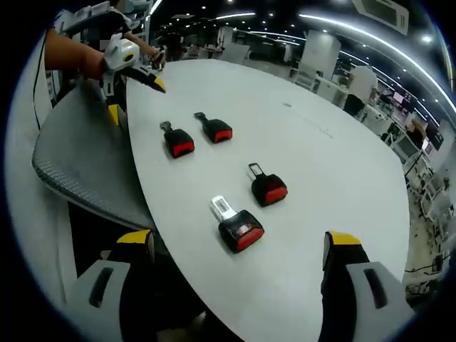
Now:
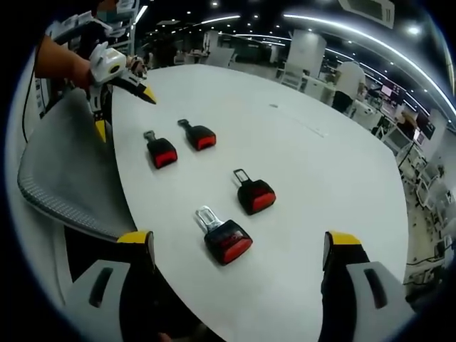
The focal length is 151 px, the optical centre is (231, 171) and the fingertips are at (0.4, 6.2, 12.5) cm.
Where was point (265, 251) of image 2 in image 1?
[276, 242]
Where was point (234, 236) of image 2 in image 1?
[247, 225]
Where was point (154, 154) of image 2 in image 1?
[171, 144]
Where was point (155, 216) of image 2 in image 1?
[170, 204]
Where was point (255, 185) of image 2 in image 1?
[268, 179]
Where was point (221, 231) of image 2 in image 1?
[235, 220]
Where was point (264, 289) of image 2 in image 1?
[273, 281]
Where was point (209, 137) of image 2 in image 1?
[226, 131]
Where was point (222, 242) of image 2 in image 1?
[236, 230]
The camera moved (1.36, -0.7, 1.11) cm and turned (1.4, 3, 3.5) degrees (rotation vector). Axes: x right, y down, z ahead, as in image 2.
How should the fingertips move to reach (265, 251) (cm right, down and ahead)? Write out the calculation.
Same point in image 1: (276, 242)
Lens distortion: too large to triangulate
Depth by eye ≈ 19.4 cm
Right of the camera ≈ 4.9 cm
Down from the camera ≈ 11.8 cm
Offset = (right, down, depth) − fingertips = (4.9, 11.8, 19.4) − (0.4, 6.2, 12.5) = (4.5, 5.6, 6.9) cm
Between the fingers? no
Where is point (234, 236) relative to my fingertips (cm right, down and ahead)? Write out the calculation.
Same point in image 1: (247, 225)
Lens distortion: small
With the camera's turn undone = (247, 225) rotated by (-1.4, -3, -3.5) degrees = (243, 228)
Shift in x = 243 − 234 = 9 px, too small to triangulate
Depth by eye ≈ 18.3 cm
Right of the camera ≈ 0.3 cm
Down from the camera ≈ 8.5 cm
Offset = (right, down, depth) − fingertips = (0.3, 8.5, 18.3) − (0.4, 6.2, 12.5) = (-0.1, 2.3, 5.8) cm
Between the fingers? no
